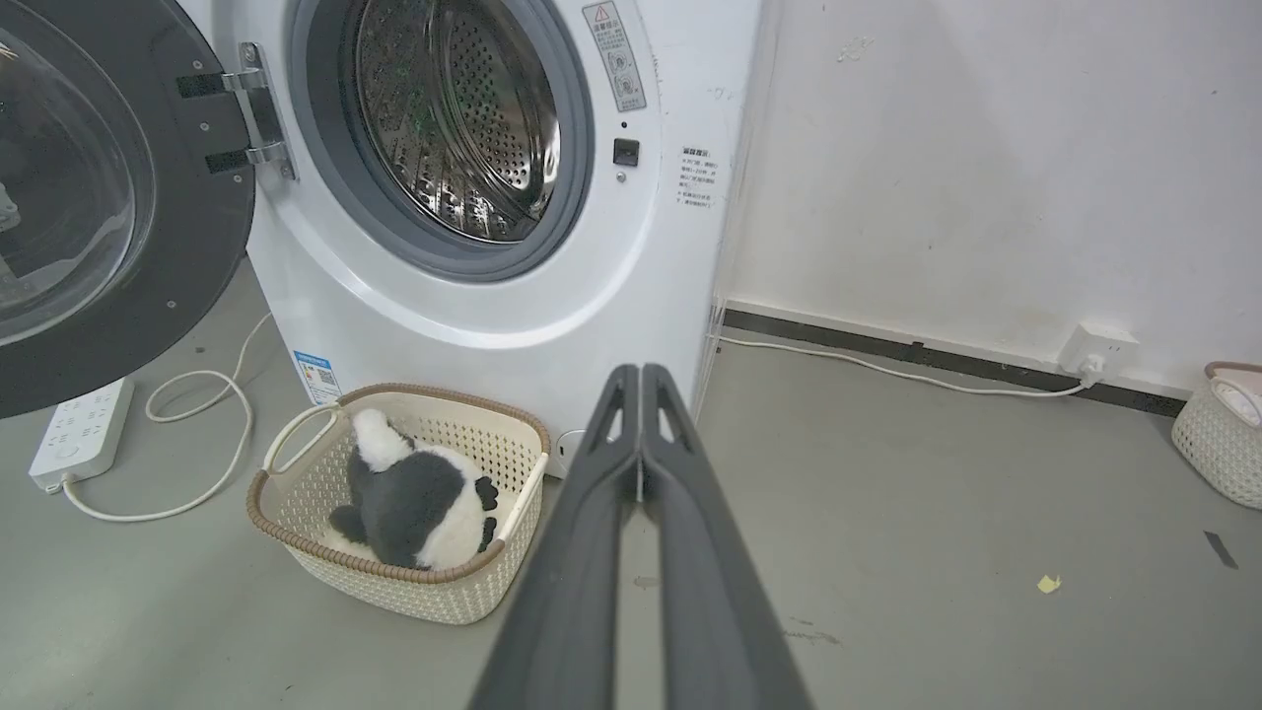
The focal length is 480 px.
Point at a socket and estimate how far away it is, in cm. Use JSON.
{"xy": [1101, 341], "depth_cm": 82.2}
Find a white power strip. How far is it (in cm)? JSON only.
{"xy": [85, 422], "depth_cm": 72.8}
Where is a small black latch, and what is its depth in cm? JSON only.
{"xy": [624, 146], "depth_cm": 41.8}
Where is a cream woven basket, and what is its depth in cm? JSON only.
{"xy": [488, 430], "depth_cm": 63.5}
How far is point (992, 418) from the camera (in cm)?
86.5
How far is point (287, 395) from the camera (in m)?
0.834
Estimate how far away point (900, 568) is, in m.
0.627
